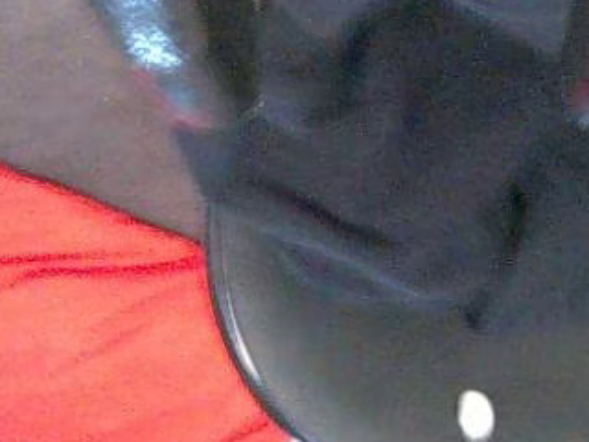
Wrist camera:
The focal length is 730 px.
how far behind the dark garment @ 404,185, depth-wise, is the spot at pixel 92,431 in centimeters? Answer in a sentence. It's 44.7 centimetres farther away.
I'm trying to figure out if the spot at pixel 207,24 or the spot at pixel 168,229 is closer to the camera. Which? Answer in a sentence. It looks like the spot at pixel 207,24 is nearer.
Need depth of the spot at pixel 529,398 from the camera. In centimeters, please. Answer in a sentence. It's roughly 37.5 centimetres from the lens.
